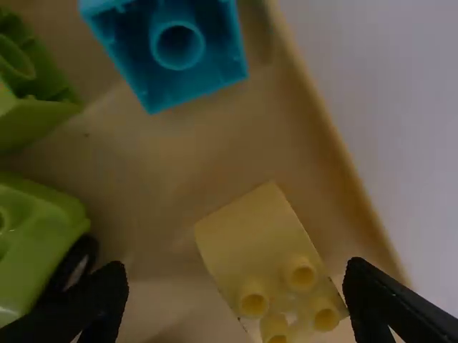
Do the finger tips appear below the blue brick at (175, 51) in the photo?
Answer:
Yep
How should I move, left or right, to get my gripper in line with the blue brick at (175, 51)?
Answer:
left
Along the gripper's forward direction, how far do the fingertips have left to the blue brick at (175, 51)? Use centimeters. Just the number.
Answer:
1.5
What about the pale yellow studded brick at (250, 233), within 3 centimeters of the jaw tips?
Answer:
Yep
